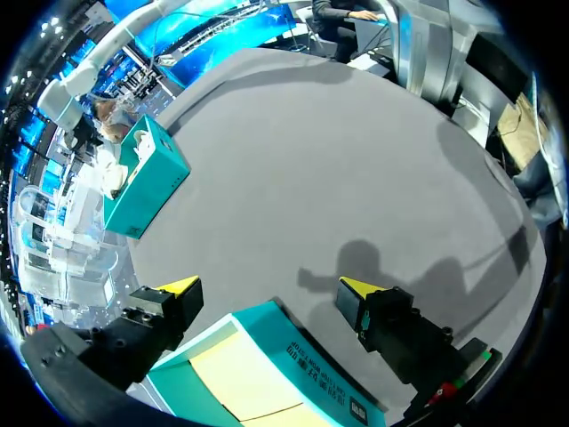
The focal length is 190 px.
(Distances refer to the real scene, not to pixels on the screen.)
straight-line distance the point at [315, 335] to the point at [234, 294]: 0.175 m
the point at [346, 252] z distance from camera: 0.304 m
range to the point at [367, 184]: 0.326 m
range to the point at [384, 253]: 0.281 m
